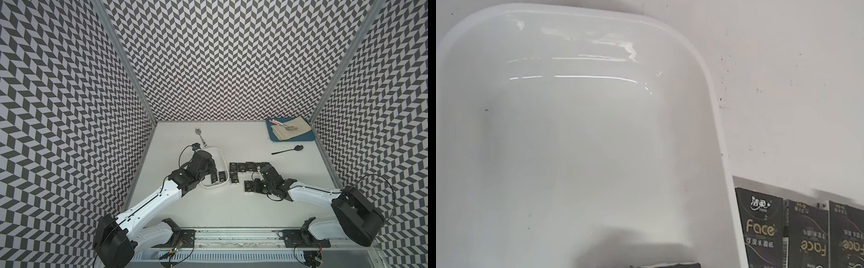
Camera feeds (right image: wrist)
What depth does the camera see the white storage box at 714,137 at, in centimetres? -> Seen from the camera, the white storage box at 714,137 lies at a depth of 24.9 centimetres.
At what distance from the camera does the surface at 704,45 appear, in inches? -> The surface at 704,45 lies at roughly 13.8 inches from the camera.
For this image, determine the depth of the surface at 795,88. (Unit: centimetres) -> In camera coordinates, the surface at 795,88 has a depth of 38.2 centimetres.
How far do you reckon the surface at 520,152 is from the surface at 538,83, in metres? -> The surface at 538,83 lies at a distance from the surface at 520,152 of about 0.051 metres.
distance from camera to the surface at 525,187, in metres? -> The distance between the lens and the surface at 525,187 is 0.257 metres.
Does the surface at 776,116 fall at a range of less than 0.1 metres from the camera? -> no
